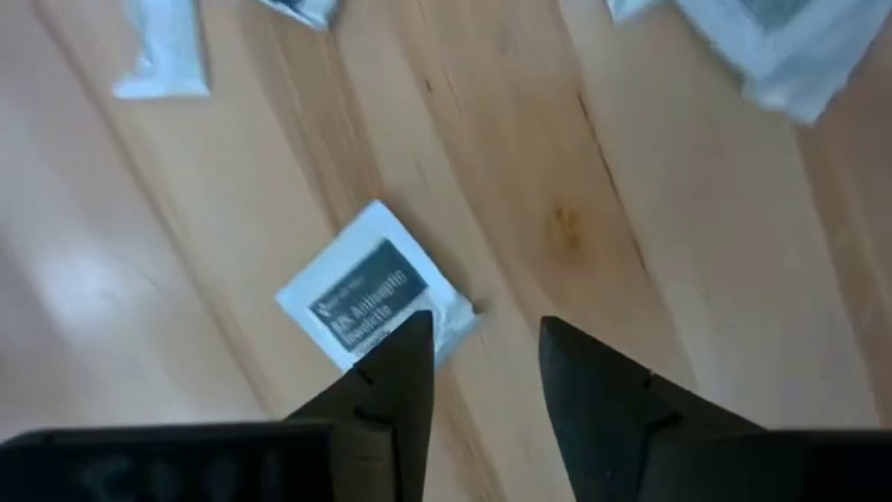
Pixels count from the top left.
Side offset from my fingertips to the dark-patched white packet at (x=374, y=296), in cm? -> 3.5 left
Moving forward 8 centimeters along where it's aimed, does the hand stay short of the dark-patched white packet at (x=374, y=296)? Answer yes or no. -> No.
